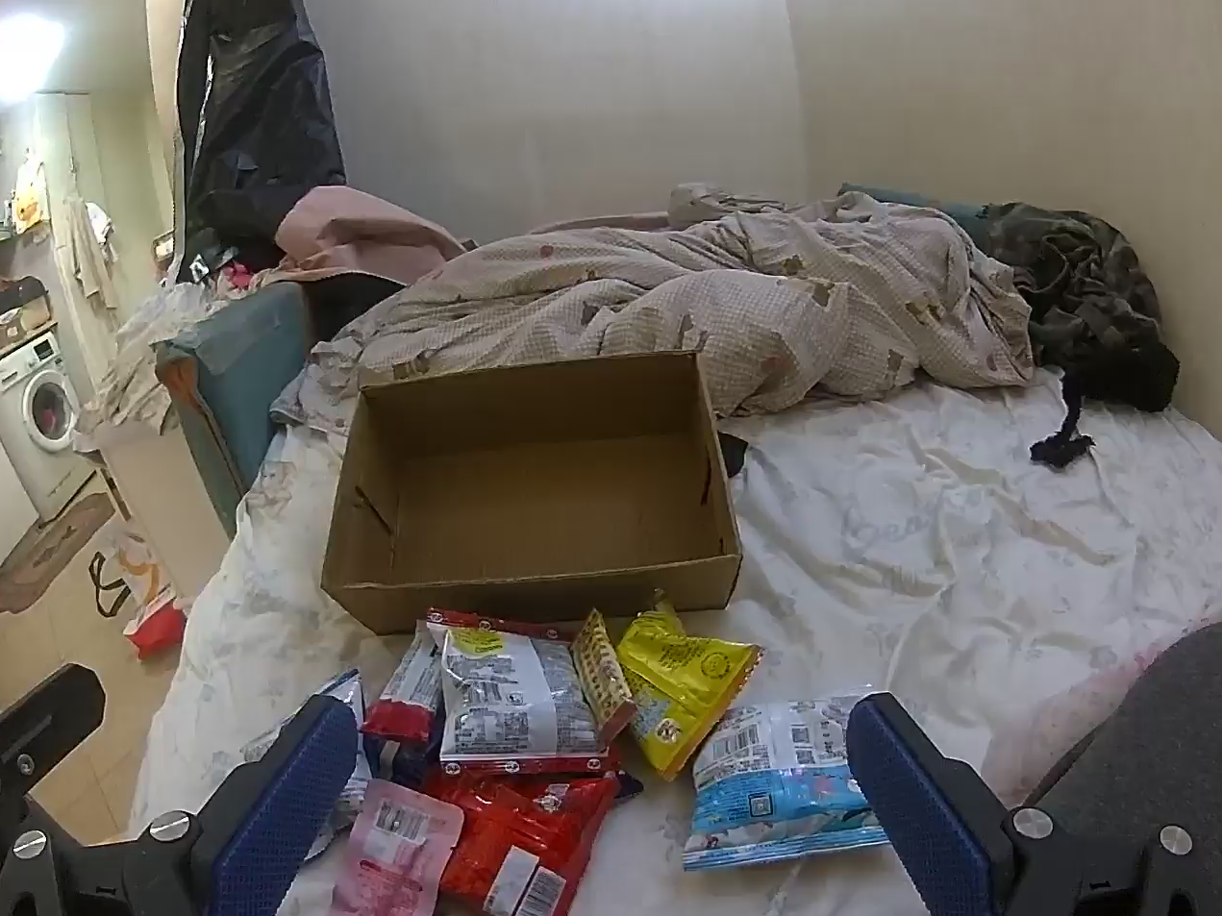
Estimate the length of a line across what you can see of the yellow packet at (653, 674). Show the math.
Physical size ≈ 7.3 cm
Endpoints: (617, 651), (719, 717)
Apparent size = √((719 − 617)² + (717 − 651)²) = 121 px
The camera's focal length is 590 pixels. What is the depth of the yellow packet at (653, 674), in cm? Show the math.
Depth = focal length × physical size / apparent size = 590 × 7.3 / 121 = 35.6 cm
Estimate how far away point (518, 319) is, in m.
0.811
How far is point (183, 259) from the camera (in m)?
0.975
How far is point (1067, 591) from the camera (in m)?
0.365
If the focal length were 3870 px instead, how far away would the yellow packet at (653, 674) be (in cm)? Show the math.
Depth = focal length × physical size / apparent size = 3870 × 7.3 / 121 = 233.5 cm
